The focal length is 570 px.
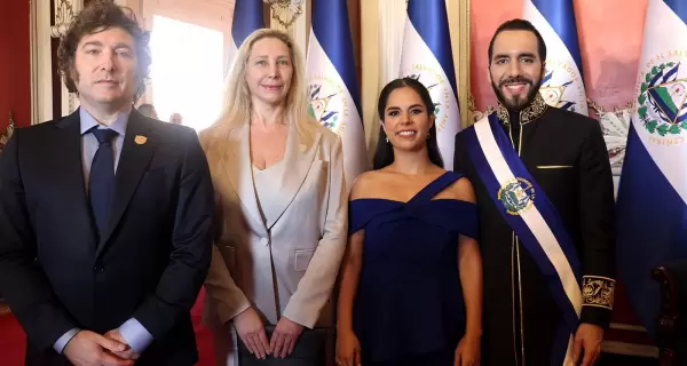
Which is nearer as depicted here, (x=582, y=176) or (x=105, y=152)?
(x=105, y=152)

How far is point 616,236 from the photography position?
223 centimetres

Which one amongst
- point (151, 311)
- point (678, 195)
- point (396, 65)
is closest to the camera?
point (151, 311)

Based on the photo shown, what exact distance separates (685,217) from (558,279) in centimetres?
87

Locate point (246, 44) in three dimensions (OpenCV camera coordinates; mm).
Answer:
(-269, -387, 1585)

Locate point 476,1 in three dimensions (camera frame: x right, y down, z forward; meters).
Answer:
(0.73, -1.00, 3.13)

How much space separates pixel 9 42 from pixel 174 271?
3273 millimetres

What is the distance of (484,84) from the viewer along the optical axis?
3.10m

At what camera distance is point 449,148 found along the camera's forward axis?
2.63m

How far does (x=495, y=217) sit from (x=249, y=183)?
68cm

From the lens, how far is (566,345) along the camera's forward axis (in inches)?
59.8

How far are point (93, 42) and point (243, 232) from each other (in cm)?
58

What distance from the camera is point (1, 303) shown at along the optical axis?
2.91 m

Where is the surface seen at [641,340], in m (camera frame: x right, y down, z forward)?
(1.45, 0.76, 2.76)

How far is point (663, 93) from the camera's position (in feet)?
6.99

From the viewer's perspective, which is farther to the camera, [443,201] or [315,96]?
[315,96]

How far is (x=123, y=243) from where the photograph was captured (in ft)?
3.89

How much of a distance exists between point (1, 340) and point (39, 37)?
232 cm

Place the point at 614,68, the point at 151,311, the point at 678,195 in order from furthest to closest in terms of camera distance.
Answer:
1. the point at 614,68
2. the point at 678,195
3. the point at 151,311

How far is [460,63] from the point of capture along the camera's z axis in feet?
10.1

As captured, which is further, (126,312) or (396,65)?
(396,65)

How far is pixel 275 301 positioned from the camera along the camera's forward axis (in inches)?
59.3

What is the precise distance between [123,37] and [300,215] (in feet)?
1.96
